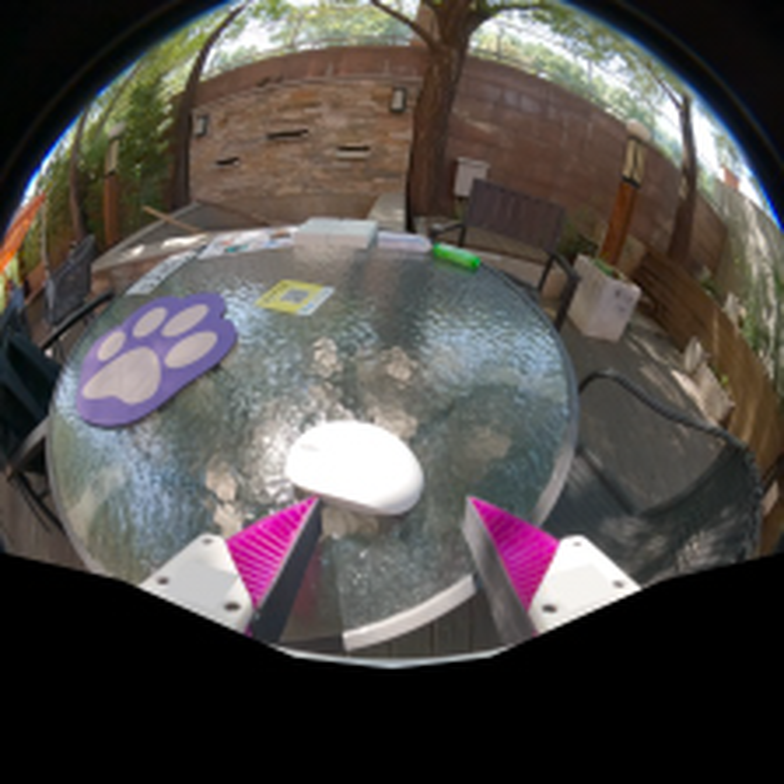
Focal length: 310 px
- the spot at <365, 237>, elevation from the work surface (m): 0.02
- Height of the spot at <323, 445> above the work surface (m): 0.02
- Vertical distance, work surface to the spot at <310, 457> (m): 0.02
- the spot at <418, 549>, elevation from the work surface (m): 0.00
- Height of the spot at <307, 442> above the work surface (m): 0.02
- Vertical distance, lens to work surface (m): 0.20
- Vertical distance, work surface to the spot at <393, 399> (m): 0.00
